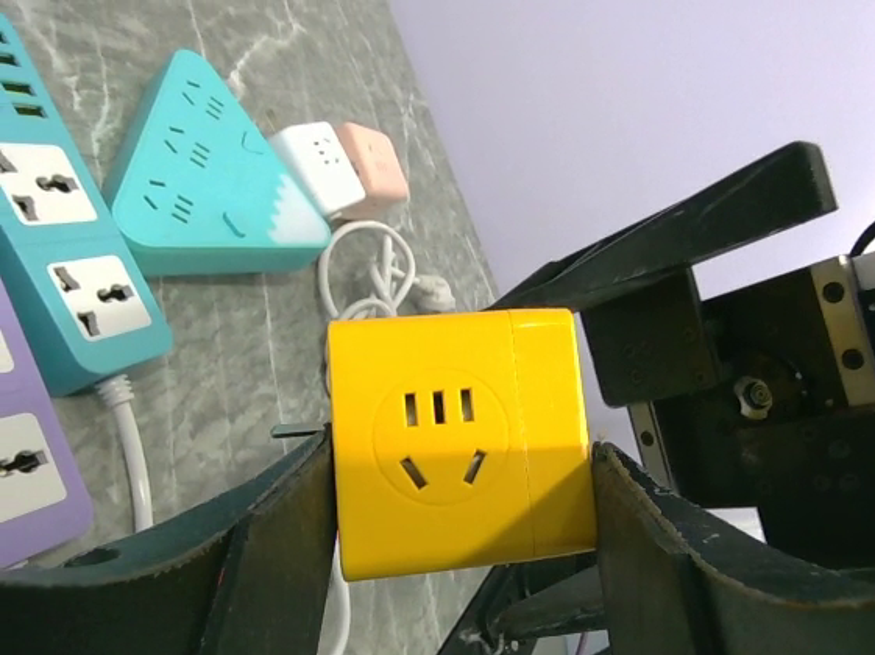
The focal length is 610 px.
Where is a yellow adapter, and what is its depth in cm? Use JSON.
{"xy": [462, 440], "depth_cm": 13.3}
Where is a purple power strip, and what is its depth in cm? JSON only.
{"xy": [47, 510], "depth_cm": 21.1}
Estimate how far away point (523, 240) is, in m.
0.788
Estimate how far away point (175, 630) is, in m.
0.069
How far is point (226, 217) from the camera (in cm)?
32.1
